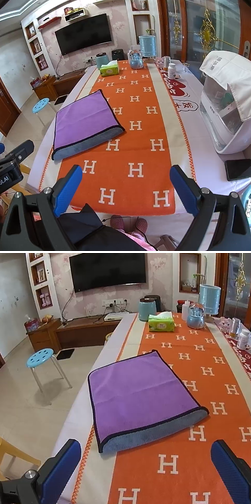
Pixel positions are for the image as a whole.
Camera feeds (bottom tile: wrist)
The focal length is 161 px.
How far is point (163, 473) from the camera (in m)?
0.316
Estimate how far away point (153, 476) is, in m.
0.313
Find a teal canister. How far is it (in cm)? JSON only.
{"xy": [147, 309], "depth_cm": 86.0}
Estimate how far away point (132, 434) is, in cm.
36.1
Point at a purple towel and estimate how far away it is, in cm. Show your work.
Location: (140, 397)
Endpoints: (92, 415), (185, 385)
Span in pixels = √((185 - 92)² + (415 - 385)²) = 98 px
Real span ≈ 29.4 cm
Distance from the camera = focal length × real span / span in pixels = 161 × 29.4 / 98 = 48.3 cm
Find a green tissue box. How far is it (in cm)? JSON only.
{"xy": [161, 323], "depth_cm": 76.1}
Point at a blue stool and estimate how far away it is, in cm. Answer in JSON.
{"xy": [40, 355], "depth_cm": 131.1}
